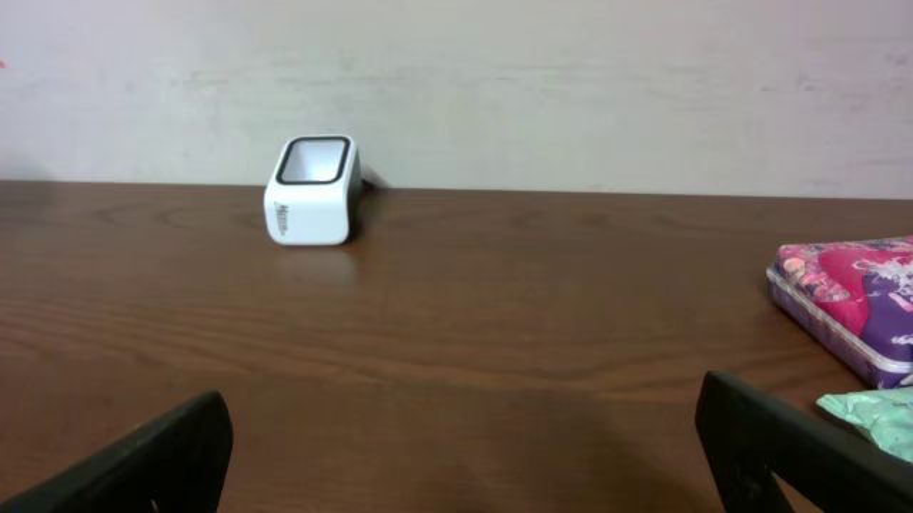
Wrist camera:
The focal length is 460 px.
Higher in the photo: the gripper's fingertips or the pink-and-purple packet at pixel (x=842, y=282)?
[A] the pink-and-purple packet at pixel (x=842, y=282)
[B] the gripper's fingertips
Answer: A
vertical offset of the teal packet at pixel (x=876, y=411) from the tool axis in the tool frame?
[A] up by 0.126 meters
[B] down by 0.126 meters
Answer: B
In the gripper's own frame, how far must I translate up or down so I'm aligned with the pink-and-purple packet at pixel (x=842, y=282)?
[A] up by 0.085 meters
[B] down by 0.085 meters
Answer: B
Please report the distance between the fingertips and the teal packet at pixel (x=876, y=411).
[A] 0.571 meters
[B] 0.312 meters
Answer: B
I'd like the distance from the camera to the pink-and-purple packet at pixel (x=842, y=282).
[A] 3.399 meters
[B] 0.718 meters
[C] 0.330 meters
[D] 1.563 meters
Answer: C
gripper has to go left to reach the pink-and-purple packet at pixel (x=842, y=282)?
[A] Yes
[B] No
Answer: B
